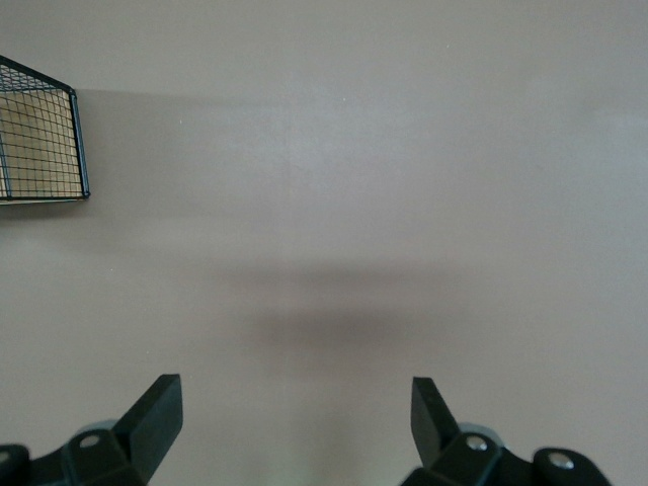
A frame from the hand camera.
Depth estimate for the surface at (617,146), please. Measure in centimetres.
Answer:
57.4 cm, roughly.
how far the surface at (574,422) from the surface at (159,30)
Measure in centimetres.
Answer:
My estimate is 87.5 cm.
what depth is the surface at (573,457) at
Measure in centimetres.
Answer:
9.5 cm from the camera.
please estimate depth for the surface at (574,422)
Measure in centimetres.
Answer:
Close to 63.1 cm.
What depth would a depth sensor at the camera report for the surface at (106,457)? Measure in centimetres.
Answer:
I'd estimate 10.1 cm.
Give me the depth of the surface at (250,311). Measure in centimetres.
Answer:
The surface at (250,311) sits about 60.2 cm away.
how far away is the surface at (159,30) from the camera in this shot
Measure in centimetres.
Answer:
Roughly 54.8 cm.
